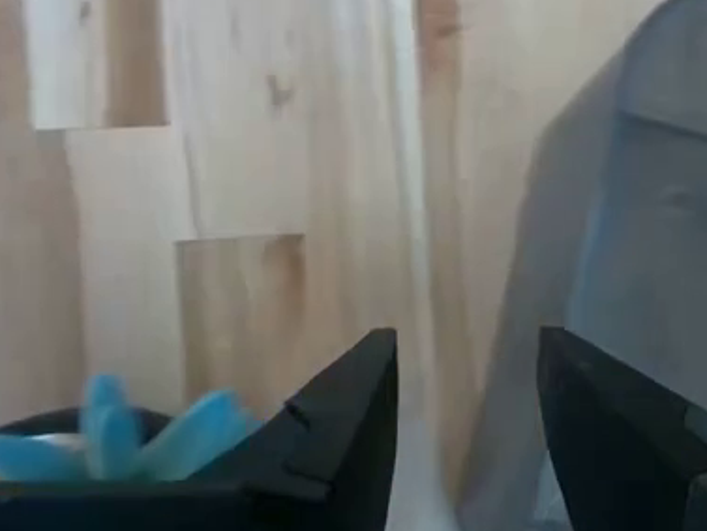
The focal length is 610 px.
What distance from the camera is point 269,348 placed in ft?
0.713

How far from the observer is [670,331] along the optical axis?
0.719ft

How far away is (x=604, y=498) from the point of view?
7.6cm

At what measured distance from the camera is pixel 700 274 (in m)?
0.218

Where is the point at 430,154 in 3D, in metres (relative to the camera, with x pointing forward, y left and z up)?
(0.215, -0.028, 0.040)

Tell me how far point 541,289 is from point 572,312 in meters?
0.015

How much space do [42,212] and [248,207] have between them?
0.222 feet

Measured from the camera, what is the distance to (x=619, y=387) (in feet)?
0.255

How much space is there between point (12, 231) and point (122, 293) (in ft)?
0.134

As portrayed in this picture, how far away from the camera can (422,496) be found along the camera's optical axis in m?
0.220

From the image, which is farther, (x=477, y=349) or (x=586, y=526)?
(x=477, y=349)

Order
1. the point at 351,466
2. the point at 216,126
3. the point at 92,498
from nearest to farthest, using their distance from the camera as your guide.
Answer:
the point at 92,498
the point at 351,466
the point at 216,126

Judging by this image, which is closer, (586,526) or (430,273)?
(586,526)

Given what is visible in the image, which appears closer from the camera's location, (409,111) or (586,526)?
(586,526)

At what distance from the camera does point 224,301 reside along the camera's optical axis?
0.710 feet

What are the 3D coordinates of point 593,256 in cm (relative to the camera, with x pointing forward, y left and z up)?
(21.7, -8.9, 0.3)

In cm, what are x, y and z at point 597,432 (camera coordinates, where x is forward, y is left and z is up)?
(7.8, -3.2, -2.2)

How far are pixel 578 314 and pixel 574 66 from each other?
0.300 ft

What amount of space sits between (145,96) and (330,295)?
3.63 inches

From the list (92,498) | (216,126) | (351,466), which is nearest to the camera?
(92,498)

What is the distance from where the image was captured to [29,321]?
0.216 metres

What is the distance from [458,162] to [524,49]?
1.88 inches

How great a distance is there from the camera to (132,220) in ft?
0.704
